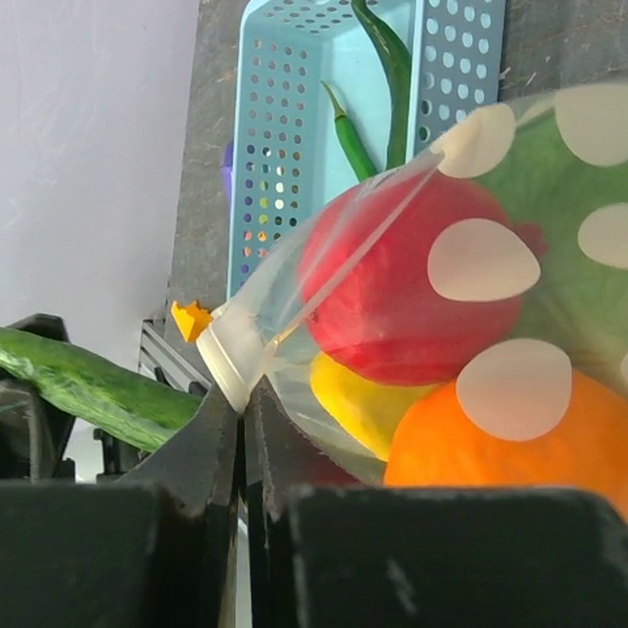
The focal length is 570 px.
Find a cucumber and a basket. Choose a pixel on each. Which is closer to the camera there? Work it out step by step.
Cucumber: pixel (138, 408), depth ≈ 22.3 cm
Basket: pixel (302, 38), depth ≈ 49.3 cm
Compare the depths: 22.3 < 49.3
Closer to the camera: cucumber
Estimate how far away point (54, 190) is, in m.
0.790
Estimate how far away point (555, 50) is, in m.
0.329
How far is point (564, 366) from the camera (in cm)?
15.8
